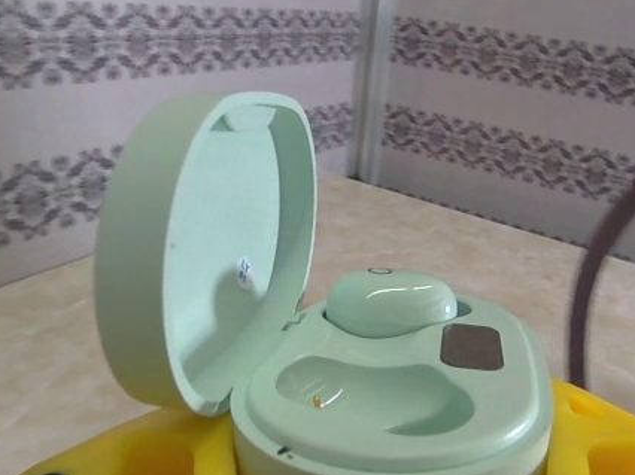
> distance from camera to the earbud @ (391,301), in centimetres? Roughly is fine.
About 9 centimetres
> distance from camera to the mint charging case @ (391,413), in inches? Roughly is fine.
About 3 inches
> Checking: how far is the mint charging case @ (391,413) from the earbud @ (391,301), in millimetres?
About 23 millimetres
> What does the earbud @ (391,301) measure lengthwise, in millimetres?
About 20 millimetres
